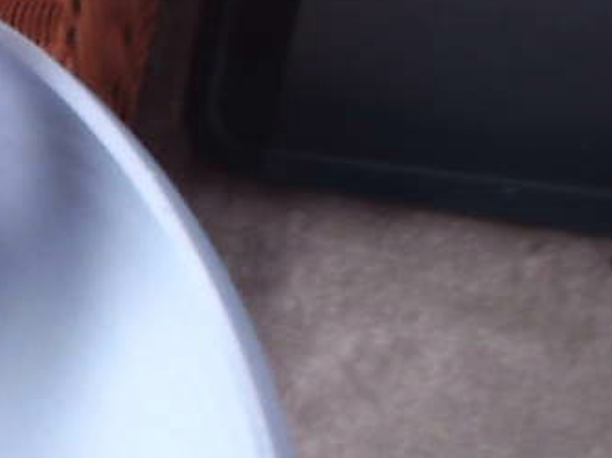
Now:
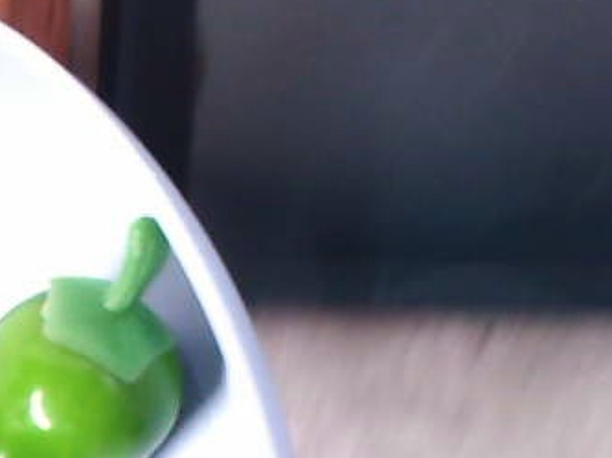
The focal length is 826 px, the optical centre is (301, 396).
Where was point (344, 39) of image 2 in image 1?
out of view
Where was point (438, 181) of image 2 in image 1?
[593, 77]
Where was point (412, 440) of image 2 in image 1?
[517, 356]
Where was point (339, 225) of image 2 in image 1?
[471, 115]
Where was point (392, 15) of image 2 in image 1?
out of view
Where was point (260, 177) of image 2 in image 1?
[387, 53]
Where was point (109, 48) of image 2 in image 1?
out of view
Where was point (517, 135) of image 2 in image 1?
out of view
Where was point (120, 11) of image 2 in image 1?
out of view
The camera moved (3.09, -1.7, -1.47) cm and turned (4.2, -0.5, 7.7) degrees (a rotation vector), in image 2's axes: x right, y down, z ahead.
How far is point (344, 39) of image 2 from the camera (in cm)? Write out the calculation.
In image 1: out of view, so can't triangulate
Depth by eye ≈ 27.3 cm
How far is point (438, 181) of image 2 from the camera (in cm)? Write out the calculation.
In image 1: (593, 77)
Lens distortion: small
With the camera's turn undone = (593, 77) rotated by (-4.2, 0.5, -7.7) degrees = (553, 108)
Disparity in x = 553 − 438 = 115 px
Pixels from centre = 553 − 301 = 252 px
Depth = (focal length × move right − pixels from centre × move ahead) ÷ disparity = (826 × 3.09 − 252 × (-1.47)) ÷ 115 = (2552.34 − (-370.44)) ÷ 115 = 2922.78 ÷ 115 = 25.4 cm
